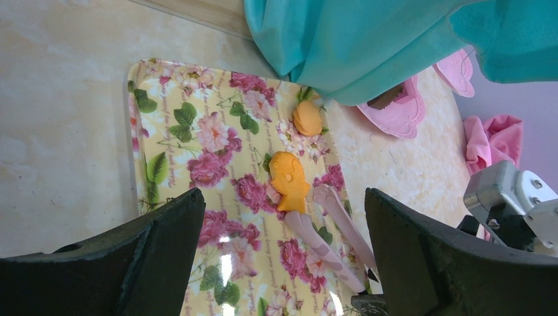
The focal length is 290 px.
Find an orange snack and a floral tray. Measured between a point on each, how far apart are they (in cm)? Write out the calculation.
Orange snack: pixel (289, 184), depth ≈ 27.3 cm
Floral tray: pixel (212, 124), depth ≈ 25.3 cm
Offset across the image ≈ 8.8 cm
Depth offset = 27.3 − 25.3 = 2.0 cm
Total distance = √(offset across the image² + depth offset²) = √(8.8² + 2.0²) = 9.0 cm
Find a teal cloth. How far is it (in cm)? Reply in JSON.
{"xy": [349, 46], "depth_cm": 22.6}
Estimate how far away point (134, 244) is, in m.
0.081
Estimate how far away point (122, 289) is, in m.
0.075
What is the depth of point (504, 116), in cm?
66.9
